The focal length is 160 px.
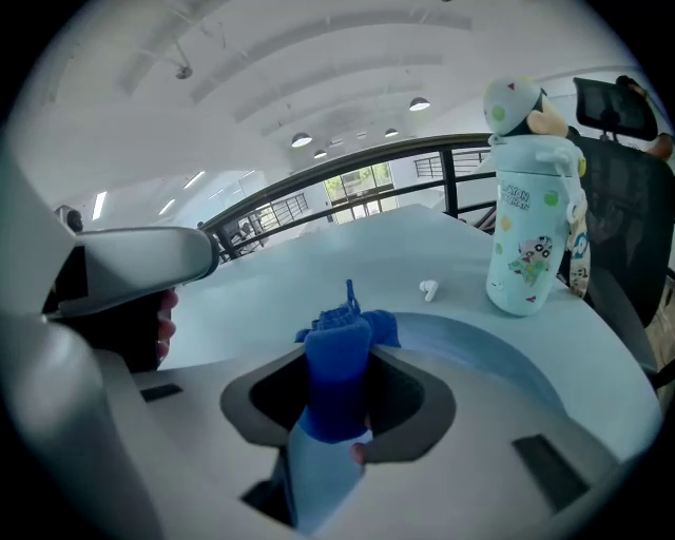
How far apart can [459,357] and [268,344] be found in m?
0.224

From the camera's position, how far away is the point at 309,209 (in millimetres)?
6103

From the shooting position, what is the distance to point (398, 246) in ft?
1.070

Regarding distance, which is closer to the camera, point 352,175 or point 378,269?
point 378,269

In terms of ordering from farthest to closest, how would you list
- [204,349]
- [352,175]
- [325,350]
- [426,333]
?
[352,175] → [204,349] → [426,333] → [325,350]

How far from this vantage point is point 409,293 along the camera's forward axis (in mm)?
202

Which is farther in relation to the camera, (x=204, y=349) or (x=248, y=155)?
(x=248, y=155)

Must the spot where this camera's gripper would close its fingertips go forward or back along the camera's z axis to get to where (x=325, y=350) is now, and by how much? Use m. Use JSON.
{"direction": "back", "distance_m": 0.028}

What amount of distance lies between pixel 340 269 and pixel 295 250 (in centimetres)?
25.2

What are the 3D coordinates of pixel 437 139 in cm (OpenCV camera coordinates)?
(50.0, -61.3, 57.9)

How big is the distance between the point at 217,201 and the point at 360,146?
539.8 cm

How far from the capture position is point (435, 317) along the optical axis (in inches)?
4.79

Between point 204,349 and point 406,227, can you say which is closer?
point 204,349

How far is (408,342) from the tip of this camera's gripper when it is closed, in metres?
0.081

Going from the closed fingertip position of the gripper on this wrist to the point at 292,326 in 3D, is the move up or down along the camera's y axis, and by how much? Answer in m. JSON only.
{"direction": "down", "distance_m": 0.040}

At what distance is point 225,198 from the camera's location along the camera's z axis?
165.10 inches

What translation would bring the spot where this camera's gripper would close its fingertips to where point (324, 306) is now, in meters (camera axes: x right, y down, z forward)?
(-0.011, 0.013, 0.130)

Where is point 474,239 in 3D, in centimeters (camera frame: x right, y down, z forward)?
(27.0, -4.6, 24.9)

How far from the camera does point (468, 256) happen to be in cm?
21.7

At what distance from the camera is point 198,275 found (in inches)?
2.37

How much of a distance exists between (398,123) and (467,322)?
7.017 meters

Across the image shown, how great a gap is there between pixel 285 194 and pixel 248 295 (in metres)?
0.625

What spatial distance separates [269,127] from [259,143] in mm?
598

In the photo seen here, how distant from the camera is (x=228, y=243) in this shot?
0.933 m

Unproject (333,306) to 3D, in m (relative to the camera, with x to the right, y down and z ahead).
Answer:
(-0.003, 0.064, 0.230)

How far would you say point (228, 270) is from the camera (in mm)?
609

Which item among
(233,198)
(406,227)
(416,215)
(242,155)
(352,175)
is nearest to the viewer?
(406,227)
